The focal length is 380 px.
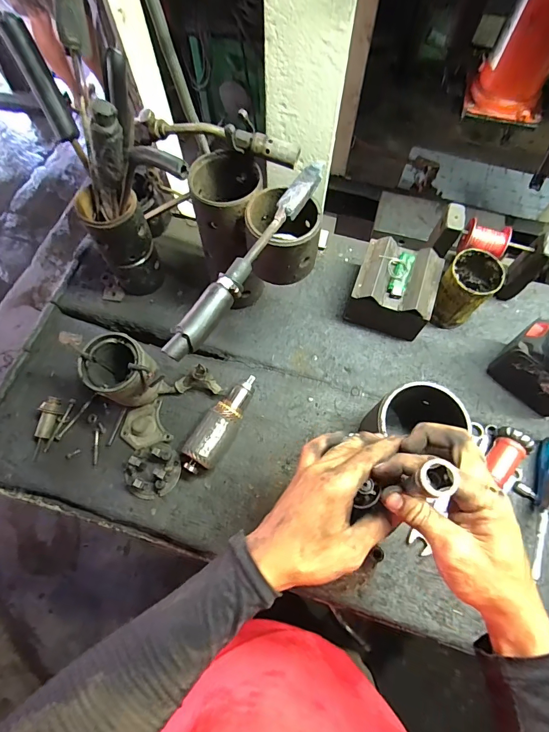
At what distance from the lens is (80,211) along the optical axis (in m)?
0.52

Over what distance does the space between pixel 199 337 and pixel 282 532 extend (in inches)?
7.61

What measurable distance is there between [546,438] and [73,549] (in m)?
1.51

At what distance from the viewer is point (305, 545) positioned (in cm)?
29.1

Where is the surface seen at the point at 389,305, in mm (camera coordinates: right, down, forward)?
(172, -91, 565)

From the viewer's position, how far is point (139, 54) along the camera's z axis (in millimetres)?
456

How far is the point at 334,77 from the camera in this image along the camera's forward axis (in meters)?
0.58

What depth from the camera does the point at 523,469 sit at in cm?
55.3

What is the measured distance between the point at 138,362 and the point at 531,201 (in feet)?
4.66

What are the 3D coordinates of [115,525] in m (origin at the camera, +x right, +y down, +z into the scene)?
(-0.232, 0.232, 0.553)

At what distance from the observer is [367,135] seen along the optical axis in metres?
2.15

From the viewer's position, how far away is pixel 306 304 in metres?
0.65

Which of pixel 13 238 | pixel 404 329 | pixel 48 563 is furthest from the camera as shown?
pixel 13 238

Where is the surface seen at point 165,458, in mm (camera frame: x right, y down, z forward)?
(-157, 133, 547)

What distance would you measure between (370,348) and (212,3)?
205.6 cm

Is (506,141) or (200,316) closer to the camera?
(200,316)

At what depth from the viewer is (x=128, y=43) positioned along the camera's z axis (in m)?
0.44

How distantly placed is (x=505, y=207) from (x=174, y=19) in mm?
1479

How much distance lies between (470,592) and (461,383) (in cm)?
39.1

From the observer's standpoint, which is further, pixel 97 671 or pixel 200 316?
pixel 200 316

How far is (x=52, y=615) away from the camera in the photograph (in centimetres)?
120.4

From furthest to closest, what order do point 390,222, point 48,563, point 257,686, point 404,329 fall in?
1. point 48,563
2. point 390,222
3. point 404,329
4. point 257,686
